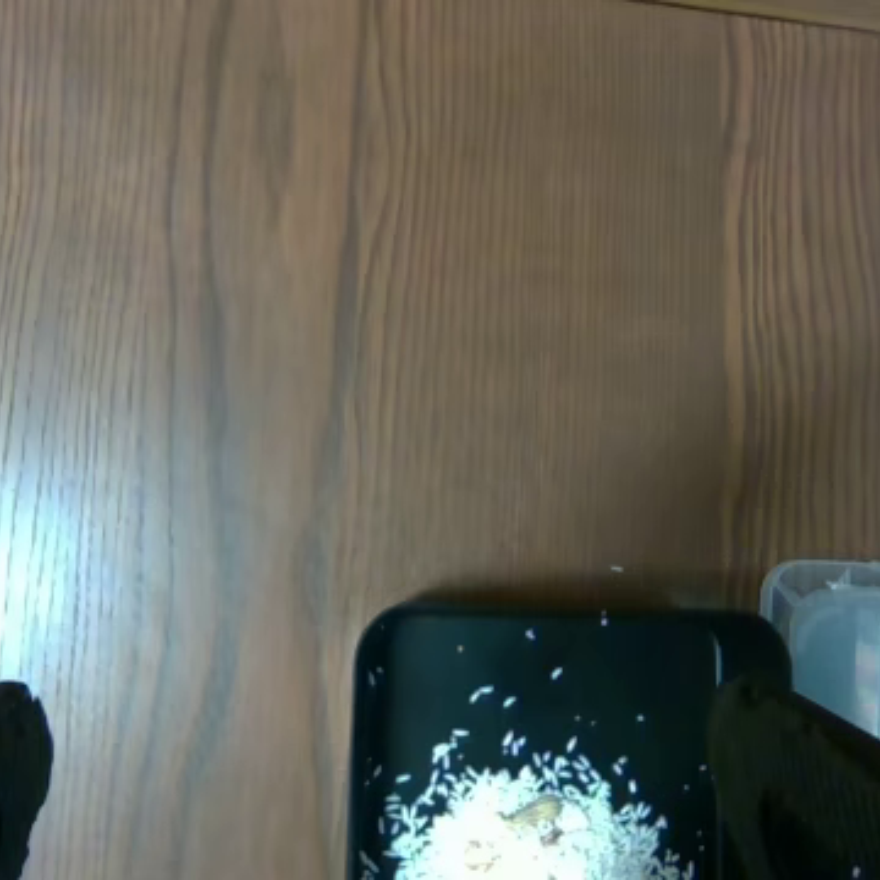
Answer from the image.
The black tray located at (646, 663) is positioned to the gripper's right.
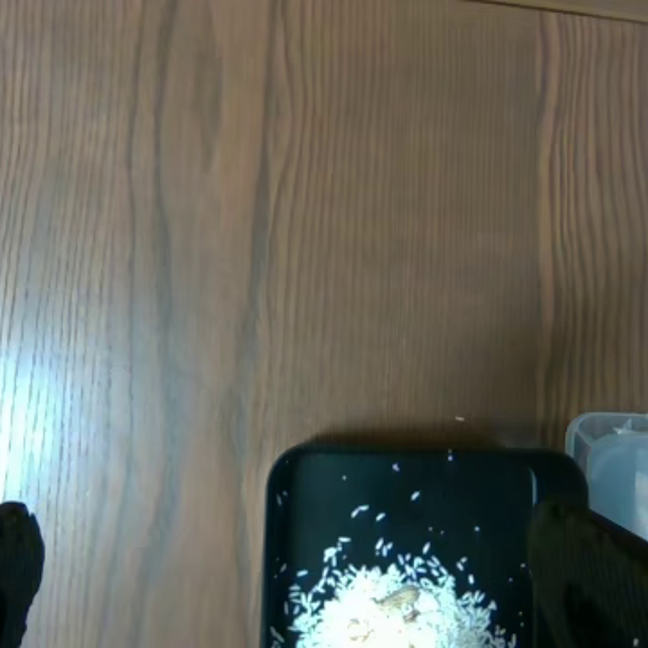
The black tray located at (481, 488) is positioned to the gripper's right.
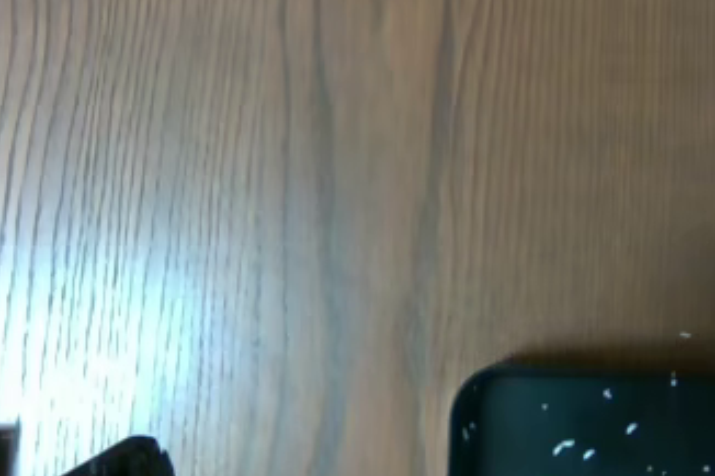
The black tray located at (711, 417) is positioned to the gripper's right.
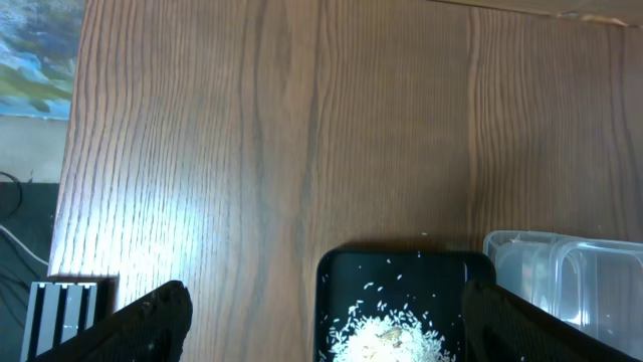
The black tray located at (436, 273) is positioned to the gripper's right.
